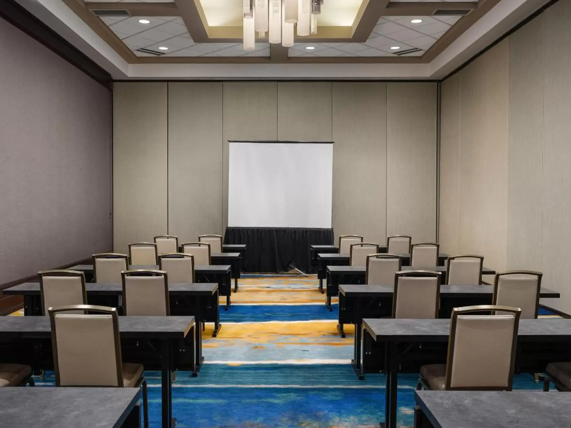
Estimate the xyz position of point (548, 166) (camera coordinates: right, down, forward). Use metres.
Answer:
(3.46, -0.62, 7.24)

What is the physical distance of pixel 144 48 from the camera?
404 inches

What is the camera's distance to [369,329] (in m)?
3.18

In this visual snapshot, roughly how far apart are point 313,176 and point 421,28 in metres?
3.77

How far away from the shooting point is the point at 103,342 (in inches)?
110

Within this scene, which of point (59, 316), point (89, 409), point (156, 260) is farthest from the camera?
point (156, 260)

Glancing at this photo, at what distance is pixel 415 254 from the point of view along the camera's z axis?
686cm

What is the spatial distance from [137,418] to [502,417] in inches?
55.0

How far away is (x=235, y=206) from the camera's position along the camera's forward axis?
11.5 meters

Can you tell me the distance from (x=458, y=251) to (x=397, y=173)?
2.27 m

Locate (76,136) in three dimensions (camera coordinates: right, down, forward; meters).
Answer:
(-3.73, -1.38, 9.60)

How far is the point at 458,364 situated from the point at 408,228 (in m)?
9.42

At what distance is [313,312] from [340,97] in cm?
632

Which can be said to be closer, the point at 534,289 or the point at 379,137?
the point at 534,289

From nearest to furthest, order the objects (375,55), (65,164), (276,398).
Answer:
(276,398) < (65,164) < (375,55)

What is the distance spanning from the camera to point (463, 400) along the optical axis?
2.04 m

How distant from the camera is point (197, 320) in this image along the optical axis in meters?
4.65

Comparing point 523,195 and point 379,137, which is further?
point 379,137

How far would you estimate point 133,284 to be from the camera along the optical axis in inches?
161

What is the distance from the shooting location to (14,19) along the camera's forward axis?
6.98m

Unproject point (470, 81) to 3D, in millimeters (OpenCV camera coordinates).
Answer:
(3421, -2457, 10127)

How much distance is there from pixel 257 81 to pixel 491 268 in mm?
6220

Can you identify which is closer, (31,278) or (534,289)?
(534,289)
